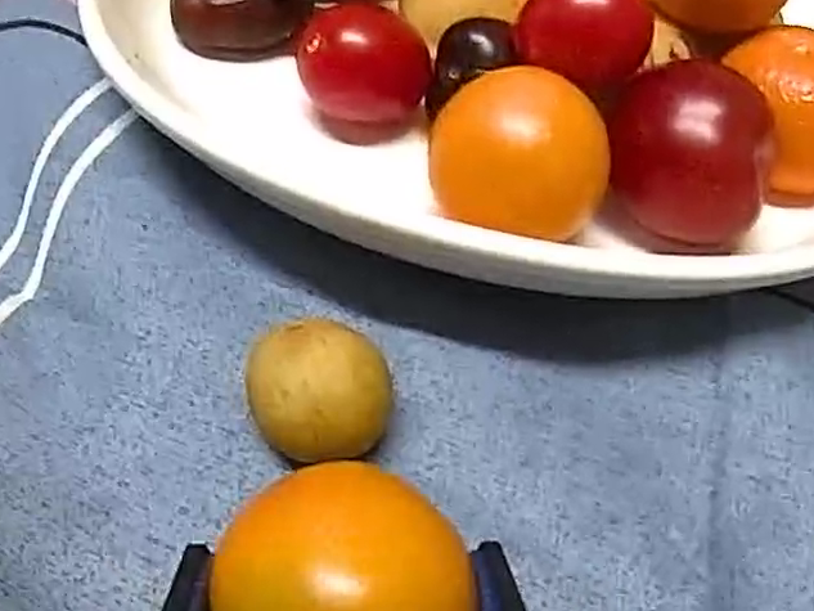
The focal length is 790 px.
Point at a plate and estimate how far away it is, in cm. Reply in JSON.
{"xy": [327, 191], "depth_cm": 13.7}
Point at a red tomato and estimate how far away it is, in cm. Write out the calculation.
Position in the image: (361, 58)
Endpoints: (297, 63), (430, 63)
Apparent size = 430 - 297 = 133 px
Physical size: about 3.1 cm
Distance from the camera = focal length * physical size / apparent size = 790 * 3.1 / 133 = 18.4 cm
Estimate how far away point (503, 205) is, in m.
0.146
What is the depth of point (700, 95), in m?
0.147
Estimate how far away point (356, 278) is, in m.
0.169
